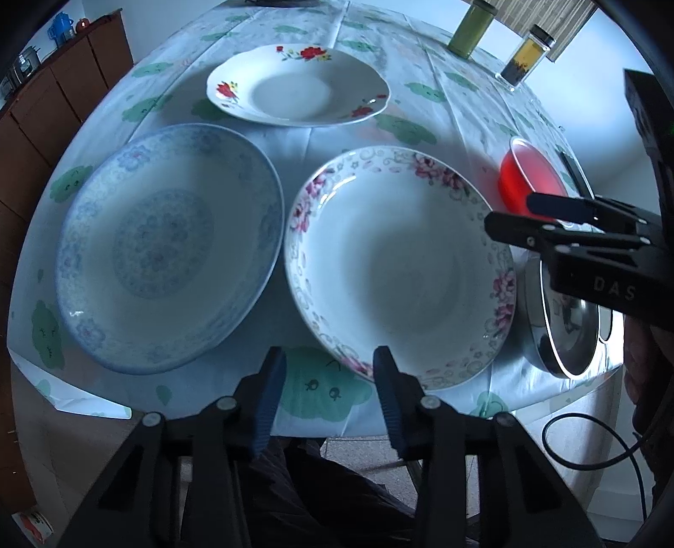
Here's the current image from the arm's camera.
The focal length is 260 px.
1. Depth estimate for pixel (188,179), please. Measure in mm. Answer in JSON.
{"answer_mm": 163}
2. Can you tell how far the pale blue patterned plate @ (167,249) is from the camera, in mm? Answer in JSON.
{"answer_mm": 149}
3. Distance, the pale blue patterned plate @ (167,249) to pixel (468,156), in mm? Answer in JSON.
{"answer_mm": 304}
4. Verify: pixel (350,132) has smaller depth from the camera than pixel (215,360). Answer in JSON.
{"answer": false}
